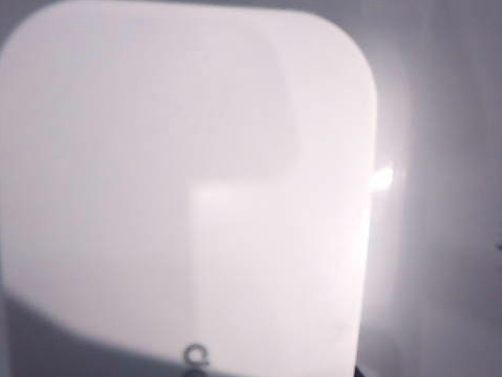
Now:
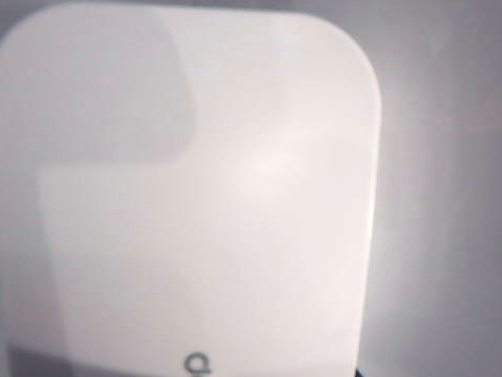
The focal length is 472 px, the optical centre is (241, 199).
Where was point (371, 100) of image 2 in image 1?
moved
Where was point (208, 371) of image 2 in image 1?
moved
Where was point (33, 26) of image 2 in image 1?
moved
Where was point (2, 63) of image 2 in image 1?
moved
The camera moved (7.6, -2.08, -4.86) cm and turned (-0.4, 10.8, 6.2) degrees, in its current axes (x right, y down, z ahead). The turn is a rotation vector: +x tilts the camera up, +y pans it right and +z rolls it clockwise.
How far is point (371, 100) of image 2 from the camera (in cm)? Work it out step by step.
Same point in image 1: it moved, so can't triangulate
Estimated depth ≈ 8.1 cm
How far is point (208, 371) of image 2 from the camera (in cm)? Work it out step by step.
Same point in image 1: it moved, so can't triangulate
Estimated depth ≈ 8.8 cm
